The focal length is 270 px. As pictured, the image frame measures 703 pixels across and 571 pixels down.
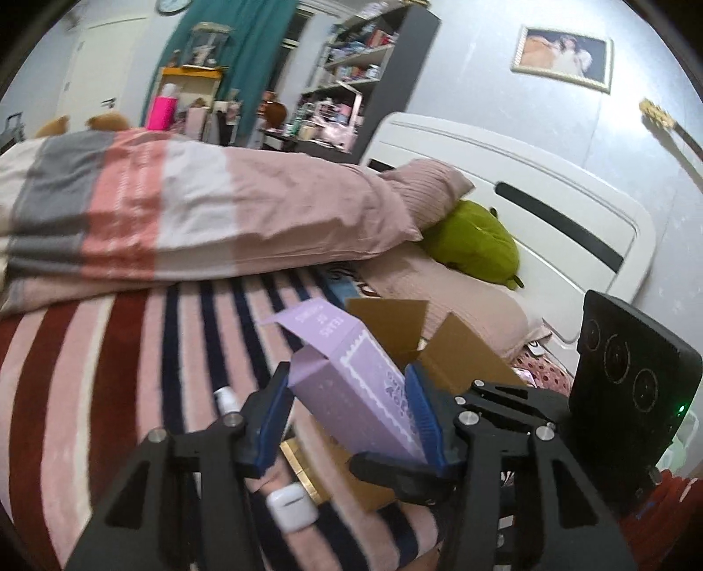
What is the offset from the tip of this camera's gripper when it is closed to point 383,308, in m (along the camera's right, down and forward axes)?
(0.038, -0.022, 0.171)

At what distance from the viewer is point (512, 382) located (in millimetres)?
256

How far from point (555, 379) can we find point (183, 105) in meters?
3.093

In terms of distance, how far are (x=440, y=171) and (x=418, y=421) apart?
0.736 metres

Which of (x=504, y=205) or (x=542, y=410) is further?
(x=504, y=205)

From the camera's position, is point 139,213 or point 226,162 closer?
point 139,213

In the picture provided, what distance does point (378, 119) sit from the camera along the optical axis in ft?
4.390

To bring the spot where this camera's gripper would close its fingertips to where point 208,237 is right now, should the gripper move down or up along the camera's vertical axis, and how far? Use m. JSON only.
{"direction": "up", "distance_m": 0.144}

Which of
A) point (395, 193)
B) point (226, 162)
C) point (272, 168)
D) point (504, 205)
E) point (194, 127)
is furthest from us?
point (194, 127)

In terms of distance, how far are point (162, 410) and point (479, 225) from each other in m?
0.849

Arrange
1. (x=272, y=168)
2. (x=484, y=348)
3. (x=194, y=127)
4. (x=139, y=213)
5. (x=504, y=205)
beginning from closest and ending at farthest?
(x=484, y=348), (x=139, y=213), (x=272, y=168), (x=504, y=205), (x=194, y=127)

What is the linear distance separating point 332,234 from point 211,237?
0.263 meters

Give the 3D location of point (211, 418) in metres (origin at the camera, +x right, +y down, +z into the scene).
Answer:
(-0.170, 0.149, 0.274)

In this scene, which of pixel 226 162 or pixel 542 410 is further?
pixel 226 162

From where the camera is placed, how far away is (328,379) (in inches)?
3.63

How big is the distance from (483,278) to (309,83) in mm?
2626

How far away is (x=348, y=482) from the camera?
26.3cm

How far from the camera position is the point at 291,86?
2160mm

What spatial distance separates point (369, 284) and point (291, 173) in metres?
0.339

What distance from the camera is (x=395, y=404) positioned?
99mm

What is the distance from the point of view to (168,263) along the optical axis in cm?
40.7

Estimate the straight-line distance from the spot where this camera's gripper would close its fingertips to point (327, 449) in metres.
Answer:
0.231

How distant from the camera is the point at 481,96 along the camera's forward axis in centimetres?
92.1

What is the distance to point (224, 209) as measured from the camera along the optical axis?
0.463 metres

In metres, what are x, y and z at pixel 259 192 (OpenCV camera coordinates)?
(-0.192, -0.222, 0.516)

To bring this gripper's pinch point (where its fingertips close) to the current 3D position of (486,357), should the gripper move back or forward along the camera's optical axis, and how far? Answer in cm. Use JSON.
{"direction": "forward", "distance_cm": 15.7}

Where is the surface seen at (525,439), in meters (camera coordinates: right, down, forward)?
(0.057, 0.046, 0.065)
